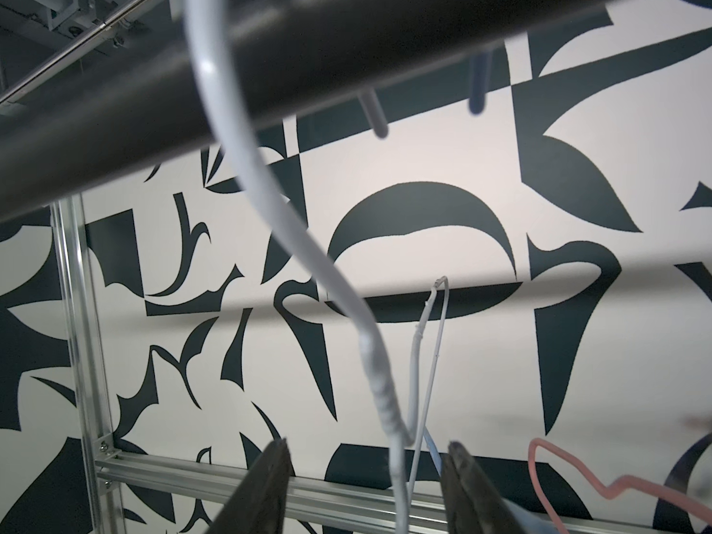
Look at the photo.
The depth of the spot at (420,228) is 33.3cm.
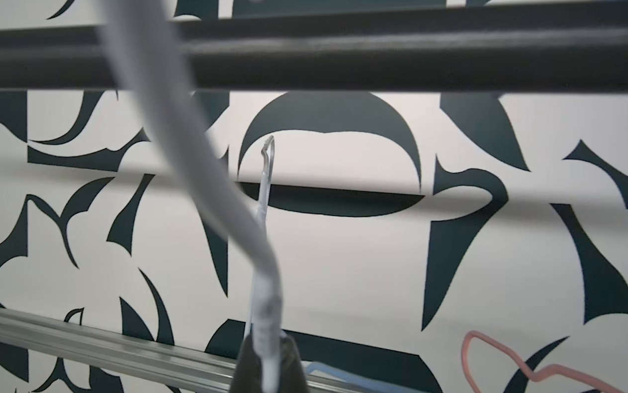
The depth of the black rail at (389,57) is 8.0cm.
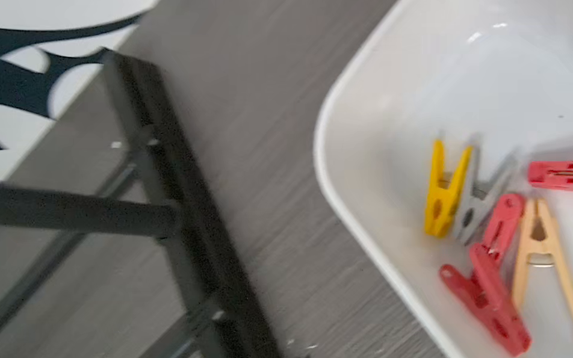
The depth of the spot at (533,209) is 19.6cm.
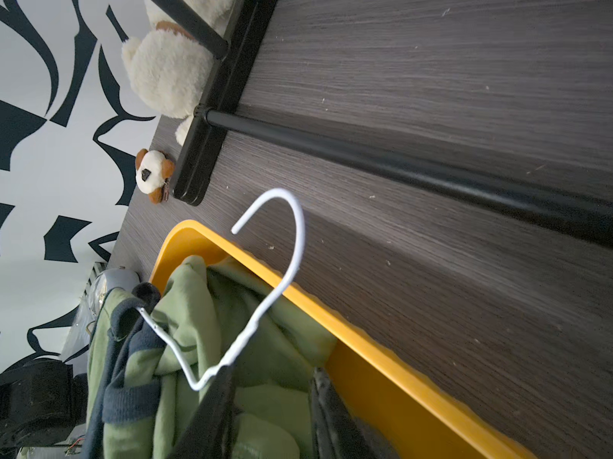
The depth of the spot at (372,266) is 21.1cm.
